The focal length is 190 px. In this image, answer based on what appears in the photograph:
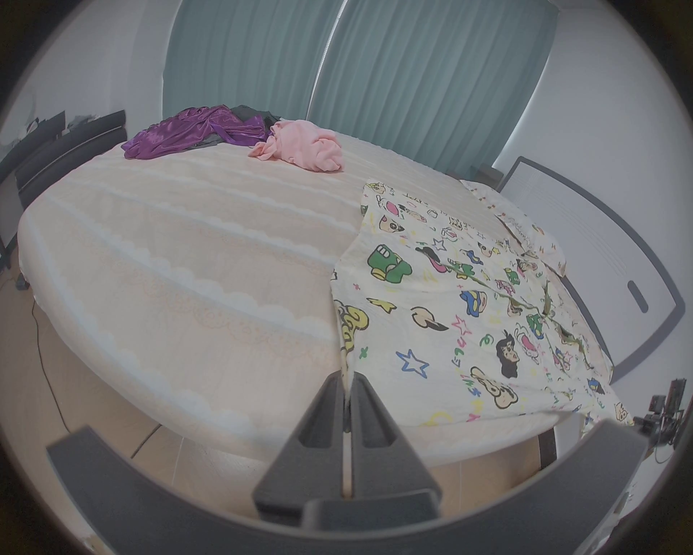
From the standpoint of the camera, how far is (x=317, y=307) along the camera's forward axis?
0.14 metres

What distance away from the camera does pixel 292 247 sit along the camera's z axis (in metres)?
0.18

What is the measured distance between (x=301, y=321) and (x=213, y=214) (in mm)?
169

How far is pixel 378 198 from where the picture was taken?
0.32 metres

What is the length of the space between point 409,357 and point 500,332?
0.14 m

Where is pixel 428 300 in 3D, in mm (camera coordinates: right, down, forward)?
(78, 21, 165)

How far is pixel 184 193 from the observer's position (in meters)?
0.20

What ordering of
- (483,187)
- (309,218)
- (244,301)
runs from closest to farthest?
1. (244,301)
2. (309,218)
3. (483,187)

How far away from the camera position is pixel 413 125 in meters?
1.18

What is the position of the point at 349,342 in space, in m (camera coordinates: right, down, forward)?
(0.003, 0.040, 0.113)

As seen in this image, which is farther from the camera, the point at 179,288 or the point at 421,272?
the point at 421,272

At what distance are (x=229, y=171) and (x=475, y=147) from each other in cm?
191.8

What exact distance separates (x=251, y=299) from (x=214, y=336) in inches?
1.49

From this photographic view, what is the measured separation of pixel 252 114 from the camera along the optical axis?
40.7 cm

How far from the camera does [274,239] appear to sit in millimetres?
183

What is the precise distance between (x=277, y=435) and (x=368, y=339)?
82 millimetres

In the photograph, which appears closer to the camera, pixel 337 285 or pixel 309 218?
pixel 337 285

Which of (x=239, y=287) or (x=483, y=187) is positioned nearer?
(x=239, y=287)

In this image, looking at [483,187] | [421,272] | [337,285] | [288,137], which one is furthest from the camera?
[483,187]

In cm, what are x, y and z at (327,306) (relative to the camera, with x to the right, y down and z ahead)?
(-1.4, 2.3, 14.8)

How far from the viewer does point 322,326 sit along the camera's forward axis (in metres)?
0.13

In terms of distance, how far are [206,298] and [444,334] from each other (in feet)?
0.62

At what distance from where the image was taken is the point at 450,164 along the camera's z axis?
1.39 metres
